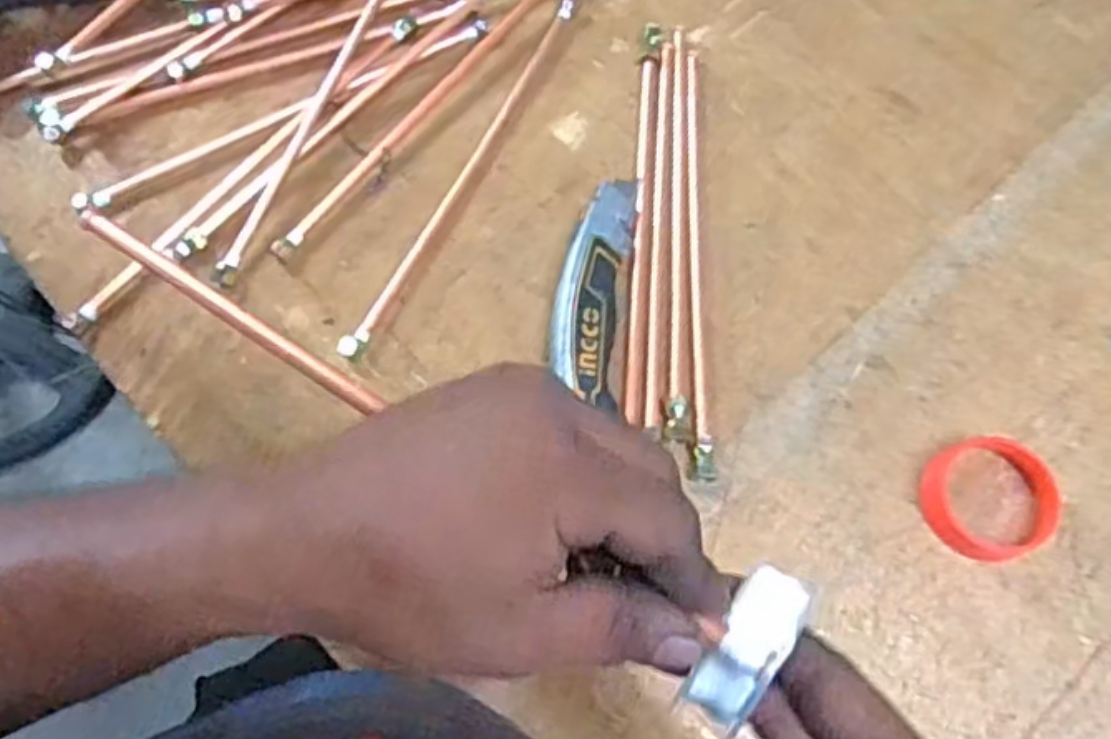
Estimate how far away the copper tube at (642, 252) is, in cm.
61.6
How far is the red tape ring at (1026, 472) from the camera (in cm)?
53.7
